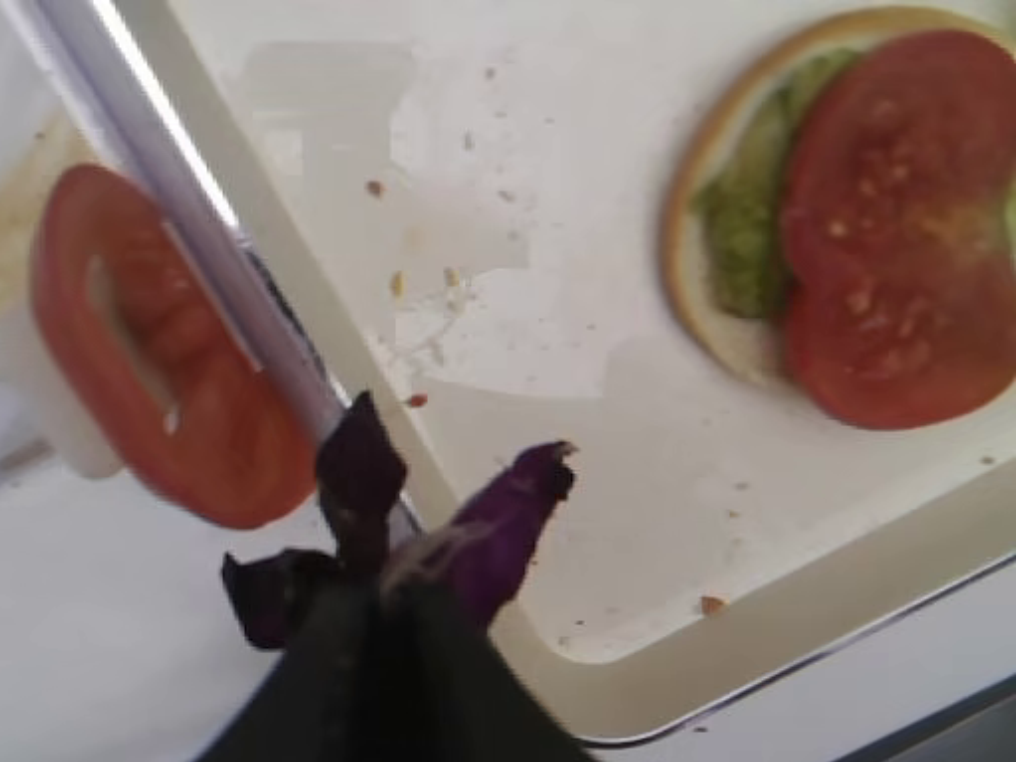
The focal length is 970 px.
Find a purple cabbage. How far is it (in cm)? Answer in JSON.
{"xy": [480, 556], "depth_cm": 12.6}
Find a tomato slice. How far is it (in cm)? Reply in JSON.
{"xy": [195, 422], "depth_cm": 21.5}
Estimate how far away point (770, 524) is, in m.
0.269
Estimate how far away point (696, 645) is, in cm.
27.4
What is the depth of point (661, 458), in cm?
26.2
